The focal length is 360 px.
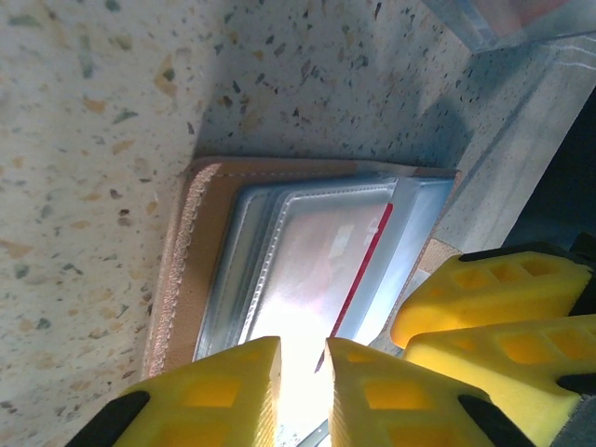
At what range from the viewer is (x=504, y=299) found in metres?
0.117

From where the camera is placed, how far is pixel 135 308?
0.076 meters

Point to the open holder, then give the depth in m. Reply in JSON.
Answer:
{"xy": [182, 270], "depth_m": 0.070}

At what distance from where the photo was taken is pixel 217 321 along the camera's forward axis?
0.082 m

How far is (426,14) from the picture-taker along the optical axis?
103 millimetres

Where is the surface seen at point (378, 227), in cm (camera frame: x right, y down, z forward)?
(2.7, 0.2, 12.2)

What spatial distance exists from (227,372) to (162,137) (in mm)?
46

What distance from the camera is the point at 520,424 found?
86mm

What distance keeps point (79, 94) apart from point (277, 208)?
0.039 meters

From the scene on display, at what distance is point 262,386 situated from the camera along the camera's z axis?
66 mm

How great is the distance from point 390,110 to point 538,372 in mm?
82

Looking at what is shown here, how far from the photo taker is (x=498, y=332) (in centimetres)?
10.0

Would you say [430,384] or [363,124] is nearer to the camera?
[430,384]

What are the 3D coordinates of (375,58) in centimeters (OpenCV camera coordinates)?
(2.1, -4.4, 9.5)

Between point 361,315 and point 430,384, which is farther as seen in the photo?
point 361,315

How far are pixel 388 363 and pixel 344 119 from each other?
62 millimetres

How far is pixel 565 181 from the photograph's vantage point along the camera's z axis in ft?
1.877

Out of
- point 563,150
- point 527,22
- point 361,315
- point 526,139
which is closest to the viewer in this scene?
point 527,22
